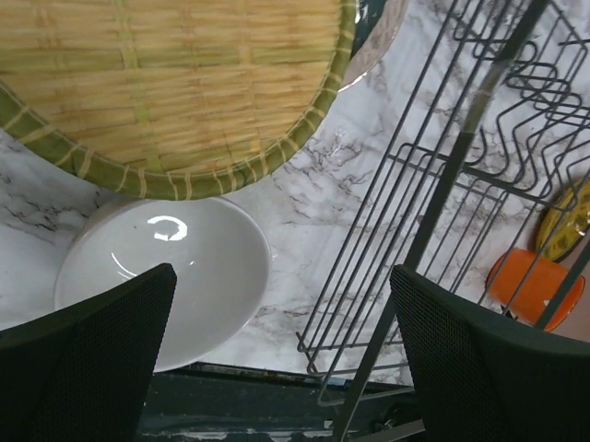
After flipping this image so left swaps with right, is the woven yellow plate at (154, 98) on the left or right?
right
If only the left half of the picture were kept, would the part of the woven yellow plate at (154, 98) be cropped out?
no
If the orange mug at (544, 280) were dragged vertically to the bottom of the photo, would the bottom-left quarter contain it?
no
